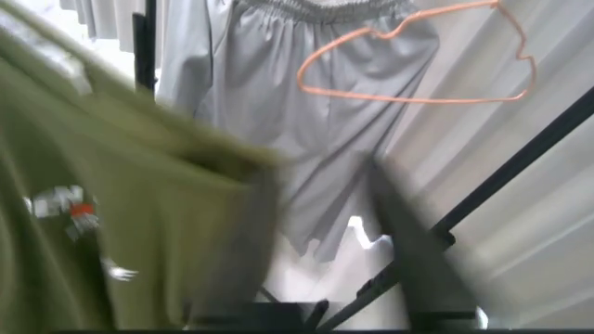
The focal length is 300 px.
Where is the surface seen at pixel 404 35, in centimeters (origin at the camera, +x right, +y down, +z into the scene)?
(17.1, -20.6, 46.8)

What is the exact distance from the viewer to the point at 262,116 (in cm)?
50.6

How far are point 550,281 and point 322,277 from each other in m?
0.789

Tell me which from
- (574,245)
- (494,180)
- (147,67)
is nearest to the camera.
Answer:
(494,180)

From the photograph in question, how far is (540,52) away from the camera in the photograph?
763 mm

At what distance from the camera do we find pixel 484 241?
1.107 m

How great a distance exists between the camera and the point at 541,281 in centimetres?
103.5

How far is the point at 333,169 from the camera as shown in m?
0.690

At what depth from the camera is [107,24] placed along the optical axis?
1607 mm

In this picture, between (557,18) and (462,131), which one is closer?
(557,18)

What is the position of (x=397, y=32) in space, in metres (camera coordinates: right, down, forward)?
(0.159, -0.209, 0.460)

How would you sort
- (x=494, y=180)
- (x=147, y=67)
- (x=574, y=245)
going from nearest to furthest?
(x=494, y=180) → (x=147, y=67) → (x=574, y=245)

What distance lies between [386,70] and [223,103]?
279 mm

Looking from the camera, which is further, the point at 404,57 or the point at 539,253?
the point at 539,253

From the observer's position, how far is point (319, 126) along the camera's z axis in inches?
21.66

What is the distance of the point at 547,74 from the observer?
2.553 ft

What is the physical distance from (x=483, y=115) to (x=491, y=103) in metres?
0.041

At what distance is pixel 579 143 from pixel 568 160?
5.6 centimetres

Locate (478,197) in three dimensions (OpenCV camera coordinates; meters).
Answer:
(0.267, 0.044, 0.433)

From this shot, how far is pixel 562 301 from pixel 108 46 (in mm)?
2364

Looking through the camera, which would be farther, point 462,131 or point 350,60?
point 462,131

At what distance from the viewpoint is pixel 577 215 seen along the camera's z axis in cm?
88.7

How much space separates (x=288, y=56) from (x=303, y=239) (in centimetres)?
58.9
